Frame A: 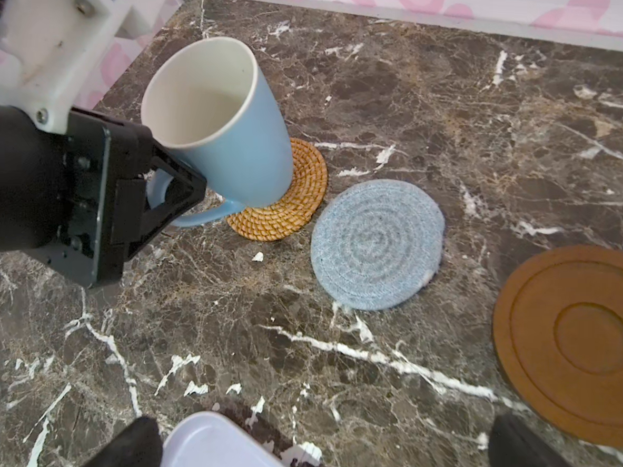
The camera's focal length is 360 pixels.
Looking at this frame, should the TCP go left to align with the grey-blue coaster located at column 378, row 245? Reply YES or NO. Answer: NO
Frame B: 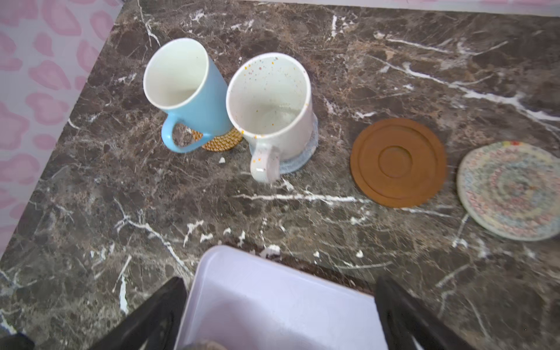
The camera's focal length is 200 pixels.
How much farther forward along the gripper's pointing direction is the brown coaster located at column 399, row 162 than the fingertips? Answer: Estimated 166 millimeters.
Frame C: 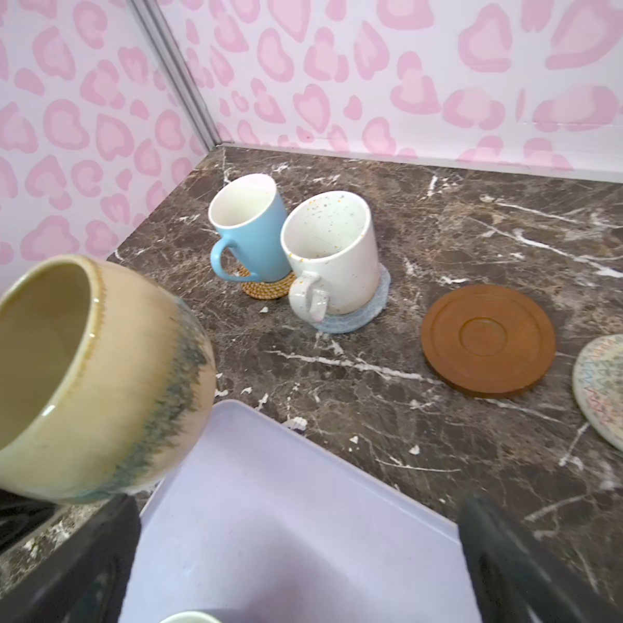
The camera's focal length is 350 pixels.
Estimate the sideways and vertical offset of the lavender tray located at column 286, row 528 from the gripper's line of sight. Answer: Go 5 millimeters left and 198 millimeters down.
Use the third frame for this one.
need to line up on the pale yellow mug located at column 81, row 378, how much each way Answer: Roughly 74 millimeters left and 12 millimeters up.
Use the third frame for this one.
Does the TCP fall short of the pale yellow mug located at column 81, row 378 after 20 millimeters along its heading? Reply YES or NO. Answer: YES
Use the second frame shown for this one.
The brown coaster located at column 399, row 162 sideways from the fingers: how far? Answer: Maybe 156 millimeters right.
